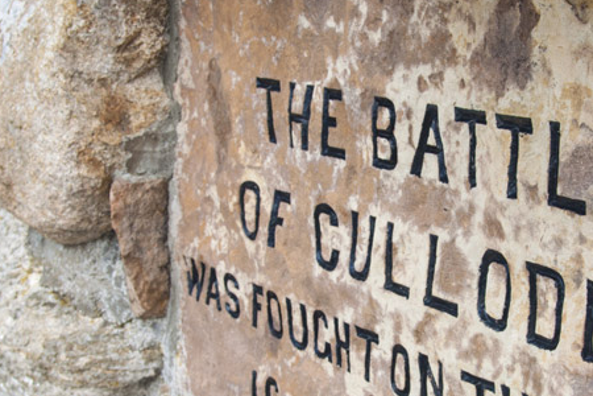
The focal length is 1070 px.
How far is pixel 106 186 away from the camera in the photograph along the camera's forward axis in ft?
6.03

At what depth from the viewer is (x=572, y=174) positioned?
1.08m

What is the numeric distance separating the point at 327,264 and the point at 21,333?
0.73 metres

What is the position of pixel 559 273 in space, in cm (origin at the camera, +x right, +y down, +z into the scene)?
(28, 8, 111)

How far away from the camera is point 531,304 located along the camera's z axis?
116 centimetres

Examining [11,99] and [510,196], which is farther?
[11,99]

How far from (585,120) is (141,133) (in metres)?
0.93

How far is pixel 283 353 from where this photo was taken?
63.5 inches

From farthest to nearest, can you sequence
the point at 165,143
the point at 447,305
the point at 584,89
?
the point at 165,143
the point at 447,305
the point at 584,89

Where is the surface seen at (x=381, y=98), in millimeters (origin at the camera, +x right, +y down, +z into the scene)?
(106, -123, 1337)

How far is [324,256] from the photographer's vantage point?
1481 mm

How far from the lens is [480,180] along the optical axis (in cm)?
120

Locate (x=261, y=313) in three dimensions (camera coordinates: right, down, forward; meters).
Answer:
(-0.05, 0.18, 1.66)

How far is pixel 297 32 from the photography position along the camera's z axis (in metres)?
1.48

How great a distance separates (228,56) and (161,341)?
22.7 inches

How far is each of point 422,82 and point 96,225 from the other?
31.6 inches

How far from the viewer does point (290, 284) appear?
1.57m

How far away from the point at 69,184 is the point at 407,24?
749 mm

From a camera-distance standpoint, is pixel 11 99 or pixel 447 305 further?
pixel 11 99

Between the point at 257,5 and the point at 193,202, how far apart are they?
15.2 inches

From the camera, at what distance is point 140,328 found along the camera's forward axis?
6.40 ft

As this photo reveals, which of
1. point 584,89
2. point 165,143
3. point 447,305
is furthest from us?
point 165,143
